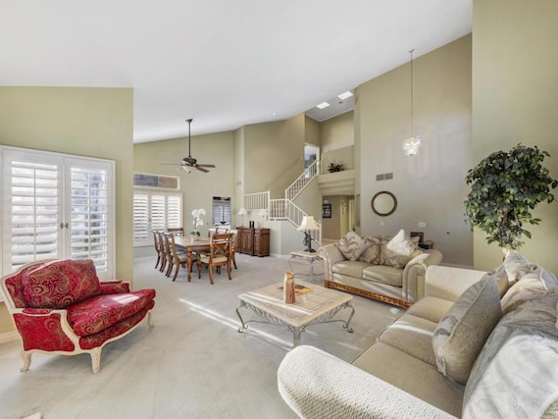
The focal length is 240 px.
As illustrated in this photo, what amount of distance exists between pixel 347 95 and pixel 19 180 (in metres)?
8.72

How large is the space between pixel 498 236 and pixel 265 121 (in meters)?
7.13

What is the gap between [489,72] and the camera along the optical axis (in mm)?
3474

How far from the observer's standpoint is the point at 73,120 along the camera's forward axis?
3.10 m

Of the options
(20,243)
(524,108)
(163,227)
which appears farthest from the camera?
(163,227)

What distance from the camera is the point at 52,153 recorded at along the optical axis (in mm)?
2833

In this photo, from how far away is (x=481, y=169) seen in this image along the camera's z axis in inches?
119

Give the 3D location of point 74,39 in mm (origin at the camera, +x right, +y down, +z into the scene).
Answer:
(-1952, -1622, 2388)

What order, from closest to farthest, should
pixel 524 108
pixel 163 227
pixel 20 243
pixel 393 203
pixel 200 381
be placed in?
pixel 200 381 < pixel 20 243 < pixel 524 108 < pixel 393 203 < pixel 163 227

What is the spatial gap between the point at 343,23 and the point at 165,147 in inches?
243

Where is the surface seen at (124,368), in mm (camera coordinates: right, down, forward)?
(-1336, 1377, 2149)

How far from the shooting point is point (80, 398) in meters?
1.82

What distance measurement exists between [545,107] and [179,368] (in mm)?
5207

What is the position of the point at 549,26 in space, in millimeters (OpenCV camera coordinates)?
(3518, -2380, 3012)

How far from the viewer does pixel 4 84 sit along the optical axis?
106 inches

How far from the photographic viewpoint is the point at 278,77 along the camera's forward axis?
4.59m

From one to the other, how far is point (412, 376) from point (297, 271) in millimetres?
4180

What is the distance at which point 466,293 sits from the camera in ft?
4.66

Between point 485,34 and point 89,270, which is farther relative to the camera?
point 485,34

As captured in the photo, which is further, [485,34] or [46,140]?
[485,34]

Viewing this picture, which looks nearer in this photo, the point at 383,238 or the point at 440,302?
the point at 440,302

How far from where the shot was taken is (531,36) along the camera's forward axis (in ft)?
10.3

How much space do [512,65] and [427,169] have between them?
2852mm
